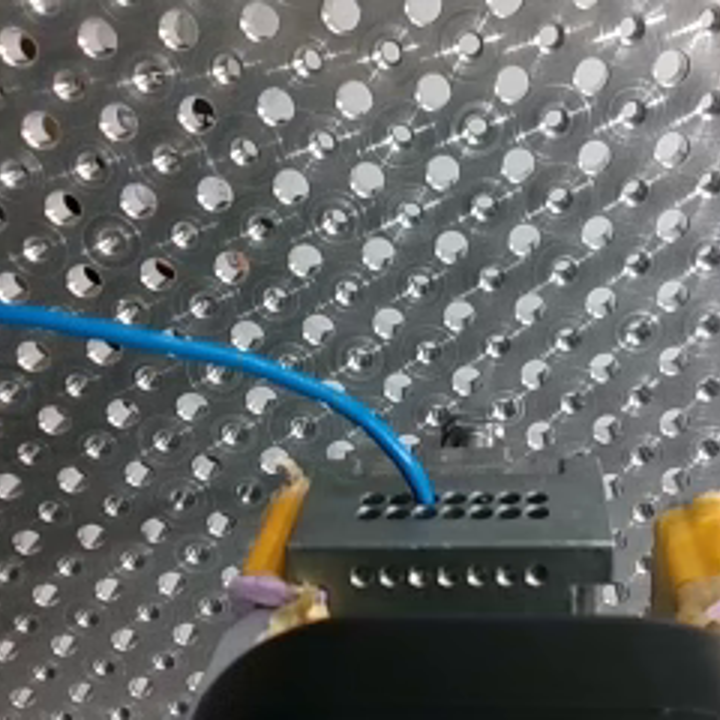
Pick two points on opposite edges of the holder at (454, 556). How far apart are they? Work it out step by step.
True span: about 4.5 cm
Edges: (288, 550), (609, 538)
Span in pixels = sqrt((609 - 288)^2 + (550 - 538)^2) = 321 px
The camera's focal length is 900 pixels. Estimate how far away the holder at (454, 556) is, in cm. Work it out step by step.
Distance from the camera = focal length * true span / span in pixels = 900 * 4.5 / 321 = 12.6 cm
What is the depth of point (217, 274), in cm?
24.7
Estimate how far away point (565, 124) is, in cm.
23.3
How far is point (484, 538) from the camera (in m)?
0.127
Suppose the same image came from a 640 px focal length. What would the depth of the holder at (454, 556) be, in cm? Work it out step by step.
Distance from the camera = focal length * true span / span in pixels = 640 * 4.5 / 321 = 9.0 cm
